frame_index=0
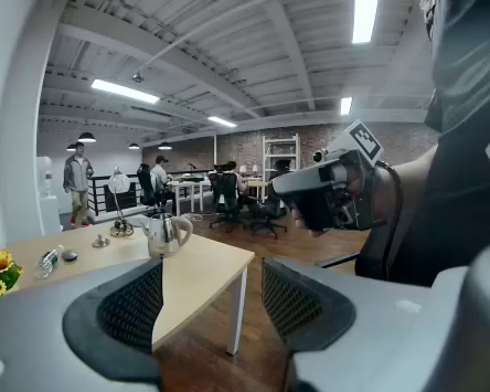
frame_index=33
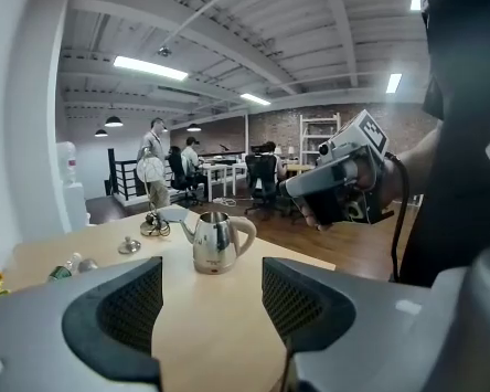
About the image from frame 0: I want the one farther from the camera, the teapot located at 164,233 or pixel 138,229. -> Pixel 138,229.
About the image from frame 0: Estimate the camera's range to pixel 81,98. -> Roughly 2.33 m.
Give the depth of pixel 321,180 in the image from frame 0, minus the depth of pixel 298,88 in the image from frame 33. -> -4.00 m.
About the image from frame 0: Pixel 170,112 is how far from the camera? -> Roughly 3.86 m.
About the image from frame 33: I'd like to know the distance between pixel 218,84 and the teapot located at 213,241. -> Roughly 4.67 m.
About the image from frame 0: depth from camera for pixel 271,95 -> Roughly 3.83 m.
